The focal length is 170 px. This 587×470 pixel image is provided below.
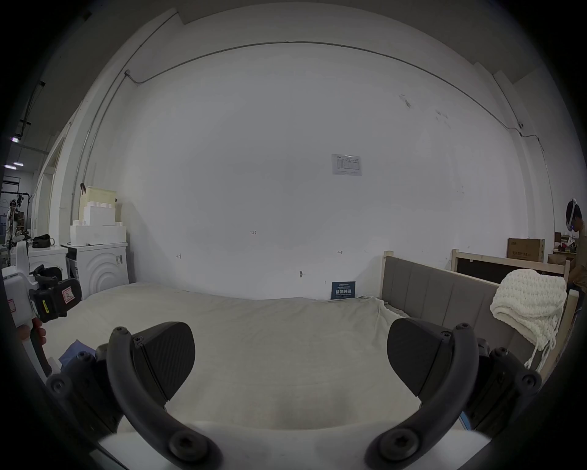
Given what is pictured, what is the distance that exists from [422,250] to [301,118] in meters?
1.457

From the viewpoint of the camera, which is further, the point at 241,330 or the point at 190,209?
the point at 190,209

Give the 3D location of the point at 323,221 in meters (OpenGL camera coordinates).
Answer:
(0.207, 0.097, -1.198)

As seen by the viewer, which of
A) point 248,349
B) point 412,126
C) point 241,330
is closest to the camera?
point 248,349

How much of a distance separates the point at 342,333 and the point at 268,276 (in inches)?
26.32

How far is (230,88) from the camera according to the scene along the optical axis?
3.898 feet

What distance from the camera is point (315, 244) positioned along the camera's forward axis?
3.938 ft

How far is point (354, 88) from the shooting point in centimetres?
117.3

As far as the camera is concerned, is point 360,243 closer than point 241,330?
No

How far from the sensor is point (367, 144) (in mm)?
1180

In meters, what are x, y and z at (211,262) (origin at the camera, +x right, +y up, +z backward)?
(-0.623, -0.203, -1.209)

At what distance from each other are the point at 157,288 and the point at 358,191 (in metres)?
1.723

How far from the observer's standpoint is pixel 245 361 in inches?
19.74

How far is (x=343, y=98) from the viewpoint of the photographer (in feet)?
3.865

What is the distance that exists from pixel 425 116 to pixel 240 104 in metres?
1.800

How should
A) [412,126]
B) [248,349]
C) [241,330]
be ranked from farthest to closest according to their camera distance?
[412,126]
[241,330]
[248,349]

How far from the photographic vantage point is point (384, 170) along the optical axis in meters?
1.181

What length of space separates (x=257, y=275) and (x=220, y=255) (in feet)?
1.053

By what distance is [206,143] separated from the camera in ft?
3.928

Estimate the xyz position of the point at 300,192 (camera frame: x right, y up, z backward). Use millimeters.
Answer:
(50, 299, -1197)

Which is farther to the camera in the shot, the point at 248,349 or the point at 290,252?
the point at 290,252

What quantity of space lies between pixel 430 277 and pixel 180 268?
1657 millimetres

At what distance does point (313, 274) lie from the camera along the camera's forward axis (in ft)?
3.941
